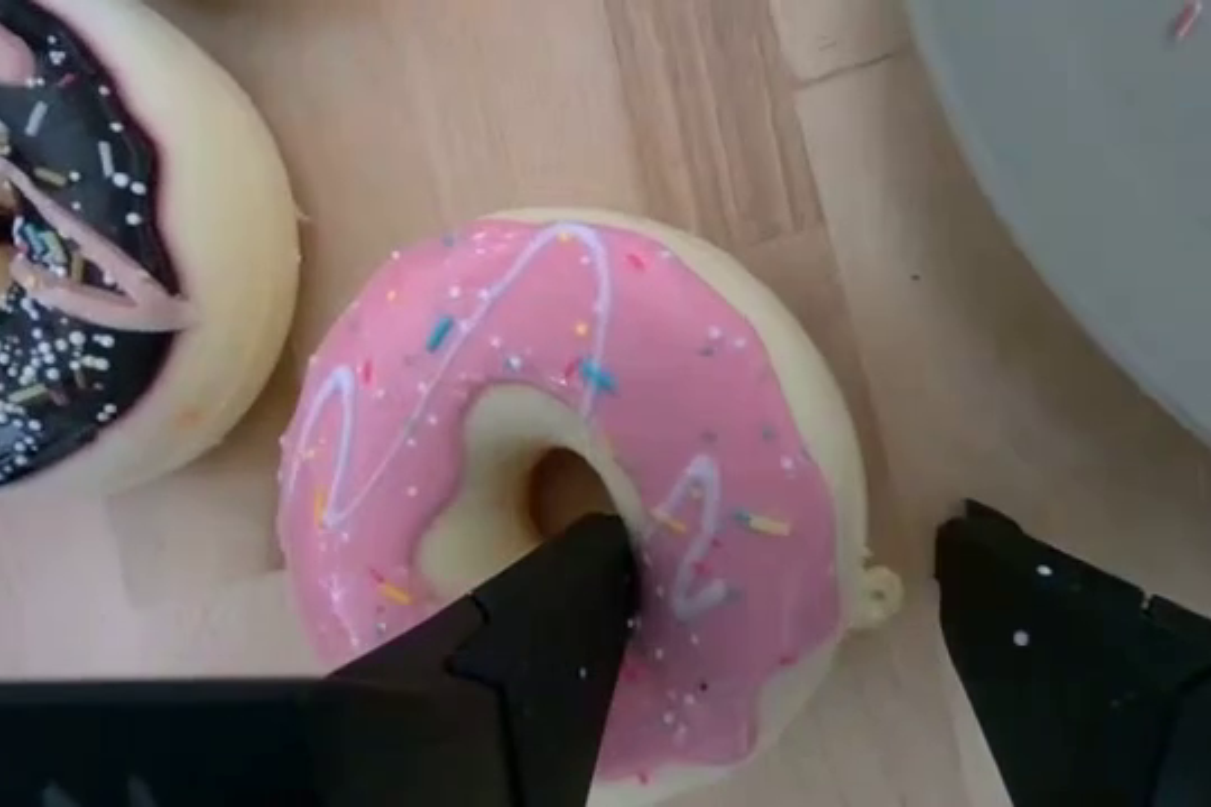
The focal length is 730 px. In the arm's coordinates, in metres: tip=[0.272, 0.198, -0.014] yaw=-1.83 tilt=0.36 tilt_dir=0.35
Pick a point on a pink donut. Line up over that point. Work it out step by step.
Pink donut: pixel (570, 487)
Going straight down, the gripper lands at: (780, 530)
Gap right in the image ≈ -0.030 m
Gap up in the image ≈ 0.007 m
Image right, in the arm's axes = (cos(yaw), sin(yaw)) = (cos(-1.83), sin(-1.83)) = (-0.256, -0.967)
Image up, in the arm's axes = (-sin(yaw), cos(yaw)) = (0.967, -0.256)
Move = gap right × image right + gap up × image up = -0.030 × (-0.256, -0.967) + 0.007 × (0.967, -0.256) = (0.014, 0.027) m
Target = tip + move = (0.272, 0.198) + (0.014, 0.027) = (0.286, 0.225) m
Length of the move = √(0.014² + 0.027²) = 0.030 m
Lined up before moving (within 0.02 m)? 0.030 ≥ 0.02, so no
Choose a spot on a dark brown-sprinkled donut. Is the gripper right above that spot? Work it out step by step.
Dark brown-sprinkled donut: pixel (90, 247)
Going straight down, the gripper lands at: (780, 530)
Gap right in the image ≈ -0.086 m
Gap up in the image ≈ 0.040 m
Image right, in the arm's axes = (cos(yaw), sin(yaw)) = (cos(-1.83), sin(-1.83)) = (-0.256, -0.967)
Image up, in the arm's axes = (-sin(yaw), cos(yaw)) = (0.967, -0.256)
Move = gap right × image right + gap up × image up = -0.086 × (-0.256, -0.967) + 0.040 × (0.967, -0.256) = (0.061, 0.073) m
Target = tip + move = (0.272, 0.198) + (0.061, 0.073) = (0.333, 0.271) m
Length of the move = √(0.061² + 0.073²) = 0.095 m
Lined up (within 0.02 m)? 0.095 ≥ 0.02, so no
